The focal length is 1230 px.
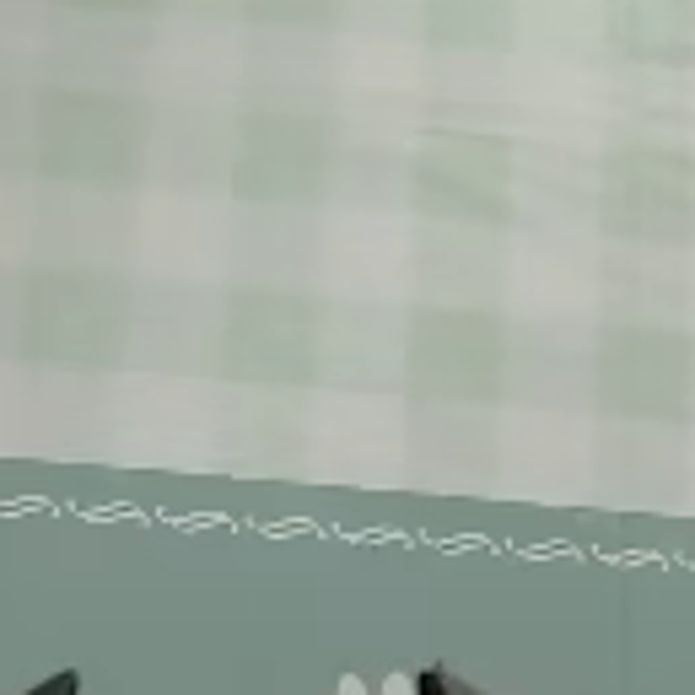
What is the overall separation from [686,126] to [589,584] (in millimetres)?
208

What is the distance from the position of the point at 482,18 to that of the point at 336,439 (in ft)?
0.653

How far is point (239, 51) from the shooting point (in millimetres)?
540

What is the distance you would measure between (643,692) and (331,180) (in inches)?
9.66

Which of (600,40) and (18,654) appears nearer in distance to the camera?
(18,654)

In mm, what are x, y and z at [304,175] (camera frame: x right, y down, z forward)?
(-19, -72, 531)

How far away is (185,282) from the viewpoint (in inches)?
20.10

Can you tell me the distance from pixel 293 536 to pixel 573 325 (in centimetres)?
14.9

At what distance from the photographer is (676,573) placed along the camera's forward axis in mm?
510

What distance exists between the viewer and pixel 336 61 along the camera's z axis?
54.7 centimetres

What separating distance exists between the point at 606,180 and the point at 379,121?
0.101m

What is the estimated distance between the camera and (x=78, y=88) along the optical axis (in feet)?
1.718

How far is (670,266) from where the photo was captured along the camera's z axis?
0.549 m

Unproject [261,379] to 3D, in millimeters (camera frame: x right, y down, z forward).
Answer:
(-35, 13, 505)

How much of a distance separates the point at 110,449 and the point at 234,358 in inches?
2.49

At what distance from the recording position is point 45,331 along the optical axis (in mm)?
496

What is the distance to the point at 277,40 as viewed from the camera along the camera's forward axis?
0.544 meters

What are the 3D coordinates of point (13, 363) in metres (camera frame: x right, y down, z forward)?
(-0.134, 0.006, 0.490)

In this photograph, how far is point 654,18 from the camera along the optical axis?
1.897 ft
